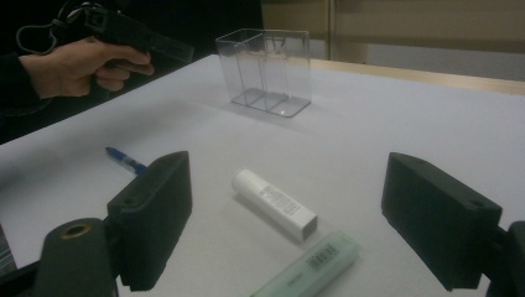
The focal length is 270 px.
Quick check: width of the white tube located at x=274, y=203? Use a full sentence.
In reality, the white tube located at x=274, y=203 is 2.2 cm wide.
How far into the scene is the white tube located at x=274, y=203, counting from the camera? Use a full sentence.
The distance between the lens and the white tube located at x=274, y=203 is 22.7 cm.
